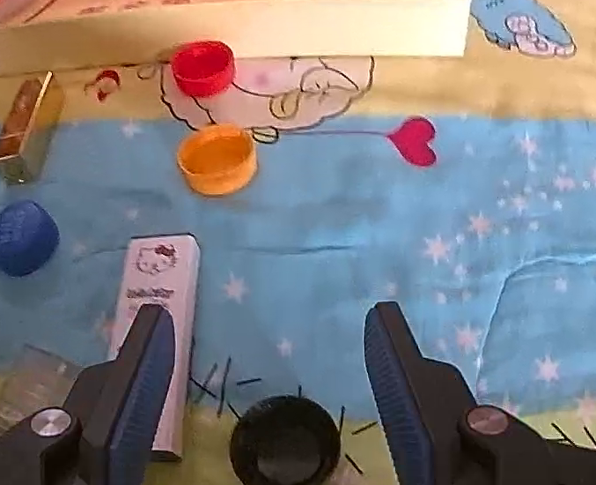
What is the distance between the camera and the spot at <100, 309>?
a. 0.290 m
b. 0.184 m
b. 0.184 m
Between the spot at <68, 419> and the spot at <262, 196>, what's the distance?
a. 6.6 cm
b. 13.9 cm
b. 13.9 cm
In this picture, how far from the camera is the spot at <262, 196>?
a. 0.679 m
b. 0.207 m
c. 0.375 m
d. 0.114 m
b. 0.207 m
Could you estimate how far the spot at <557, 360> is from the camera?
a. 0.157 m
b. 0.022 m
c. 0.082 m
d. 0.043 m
a. 0.157 m
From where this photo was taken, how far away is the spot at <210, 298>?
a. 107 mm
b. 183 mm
b. 183 mm
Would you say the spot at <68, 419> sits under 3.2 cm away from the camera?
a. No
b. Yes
a. No
